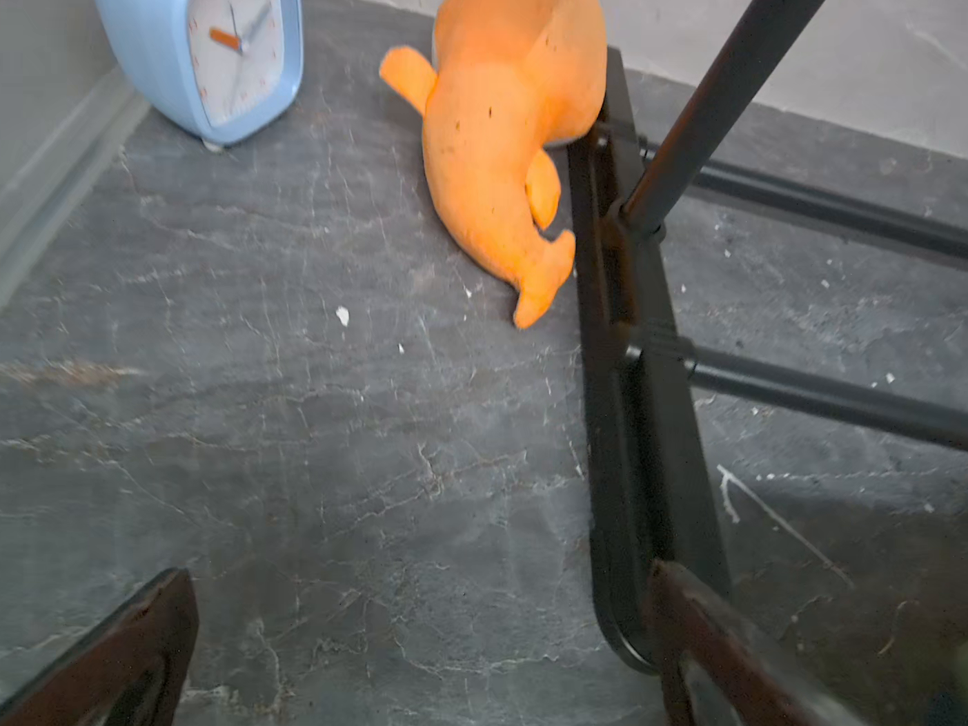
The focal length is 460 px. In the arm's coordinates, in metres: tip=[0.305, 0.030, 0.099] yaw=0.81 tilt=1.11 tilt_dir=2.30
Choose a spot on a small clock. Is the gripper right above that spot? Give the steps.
Small clock: at (196, 3)
Spot straight below the gripper: (380, 641)
Error right in the picture ≈ -0.109 m
Error up in the picture ≈ 0.241 m
Picture right, in the arm's axes = (cos(yaw), sin(yaw)) = (cos(0.81), sin(0.81)) = (0.689, 0.724)
Picture up, in the arm's axes = (-sin(yaw), cos(yaw)) = (-0.724, 0.689)
Move = error right * picture right + error up * picture up = -0.109 * (0.689, 0.724) + 0.241 * (-0.724, 0.689) = (-0.250, 0.087) m
Goal = tip + move = (0.305, 0.030) + (-0.250, 0.087) = (0.055, 0.117) m
Length of the move = sqrt((-0.250)^2 + 0.087^2) = 0.265 m
Lined up (within 0.02 m)? 0.265 >= 0.02, so no
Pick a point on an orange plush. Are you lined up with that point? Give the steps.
Orange plush: at (514, 92)
Spot straight below the gripper: (380, 641)
Error right in the picture ≈ 0.055 m
Error up in the picture ≈ 0.233 m
Picture right, in the arm's axes = (cos(yaw), sin(yaw)) = (cos(0.81), sin(0.81)) = (0.689, 0.724)
Picture up, in the arm's axes = (-sin(yaw), cos(yaw)) = (-0.724, 0.689)
Move = error right * picture right + error up * picture up = 0.055 * (0.689, 0.724) + 0.233 * (-0.724, 0.689) = (-0.131, 0.200) m
Goal = tip + move = (0.305, 0.030) + (-0.131, 0.200) = (0.174, 0.230) m
Length of the move = sqrt((-0.131)^2 + 0.200^2) = 0.239 m
Lined up (within 0.02 m)? 0.239 >= 0.02, so no
